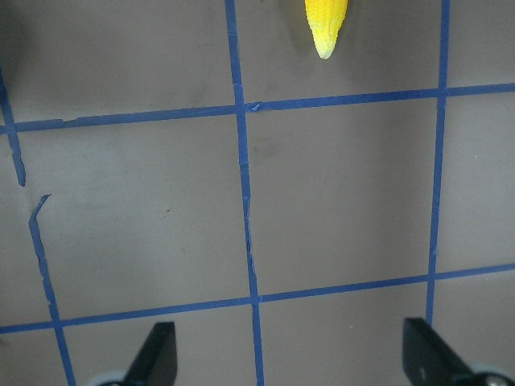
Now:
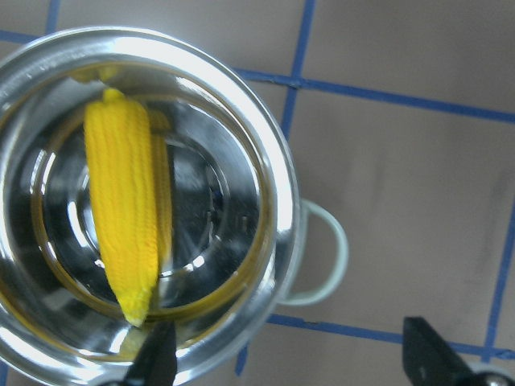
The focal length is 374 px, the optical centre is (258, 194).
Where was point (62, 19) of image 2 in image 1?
out of view
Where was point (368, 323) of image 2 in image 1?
[122, 107]
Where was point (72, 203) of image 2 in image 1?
out of view
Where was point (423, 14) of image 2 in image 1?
out of view
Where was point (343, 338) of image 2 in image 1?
[104, 128]
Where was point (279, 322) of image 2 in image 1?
[39, 127]
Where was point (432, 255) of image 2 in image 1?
[159, 25]
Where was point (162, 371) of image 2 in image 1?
on the gripper
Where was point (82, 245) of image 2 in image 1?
out of view
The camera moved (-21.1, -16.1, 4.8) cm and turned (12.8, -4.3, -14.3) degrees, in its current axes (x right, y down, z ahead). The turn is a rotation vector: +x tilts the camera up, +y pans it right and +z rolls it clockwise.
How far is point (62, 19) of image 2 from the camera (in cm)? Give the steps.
Same point in image 1: out of view, so can't triangulate
Depth ~ 36.1 cm
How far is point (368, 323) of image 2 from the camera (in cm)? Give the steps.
Same point in image 1: (122, 107)
Lens distortion: small
Corrected for the turn = (122, 107) rotated by (-12.8, 4.3, 14.3) degrees = (171, 167)
Disparity in x = 171 - 368 = -197 px
Pixels from centre = 171 - 258 = -87 px
Depth = (focal length * move right - pixels from centre * move ahead) / disparity = (374 * (-21.1) - (-87) * 4.8) / (-197) = (-7891.4 - (-417.6)) / (-197) = -7473.8 / (-197) = 37.9 cm
